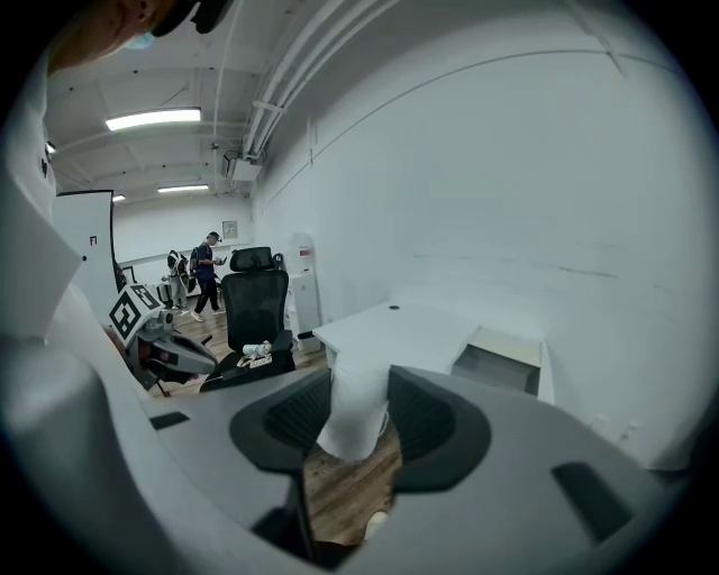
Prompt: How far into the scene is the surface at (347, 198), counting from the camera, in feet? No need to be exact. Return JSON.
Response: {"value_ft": 4}

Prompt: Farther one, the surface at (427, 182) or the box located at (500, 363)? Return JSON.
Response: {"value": "surface at (427, 182)"}

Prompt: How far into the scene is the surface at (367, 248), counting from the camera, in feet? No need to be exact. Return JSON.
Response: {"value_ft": 4}

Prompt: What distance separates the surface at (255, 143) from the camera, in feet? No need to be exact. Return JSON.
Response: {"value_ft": 5}

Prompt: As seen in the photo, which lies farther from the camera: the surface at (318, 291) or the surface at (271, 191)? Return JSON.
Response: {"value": "surface at (271, 191)"}

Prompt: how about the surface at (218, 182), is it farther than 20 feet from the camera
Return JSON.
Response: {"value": false}

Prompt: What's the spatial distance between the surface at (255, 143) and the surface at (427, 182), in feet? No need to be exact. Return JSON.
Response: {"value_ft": 8}

